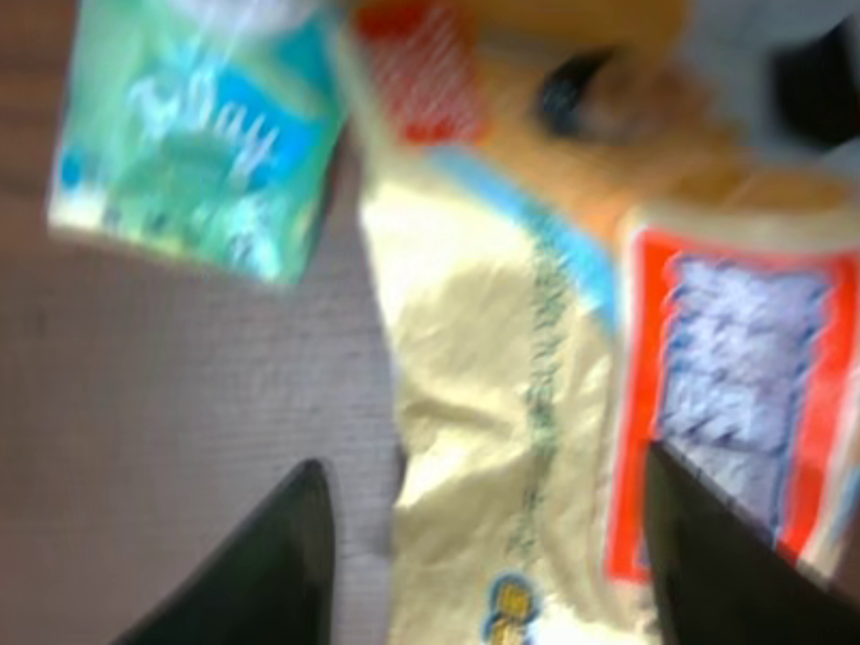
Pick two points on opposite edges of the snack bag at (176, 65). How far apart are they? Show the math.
Real span ≈ 4.7 cm
Edge pixels: (73, 51), (337, 89)
Apparent span = √((337 - 73)² + (89 - 51)²) = 267 px
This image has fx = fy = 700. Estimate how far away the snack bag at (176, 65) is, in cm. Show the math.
Depth = focal length · real span / apparent span = 700 · 4.7 / 267 = 12.3 cm
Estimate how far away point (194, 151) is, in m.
0.128
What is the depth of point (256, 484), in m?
0.191
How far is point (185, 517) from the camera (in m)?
0.194
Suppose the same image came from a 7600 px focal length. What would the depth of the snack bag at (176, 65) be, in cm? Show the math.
Depth = focal length · real span / apparent span = 7600 · 4.7 / 267 = 133.8 cm
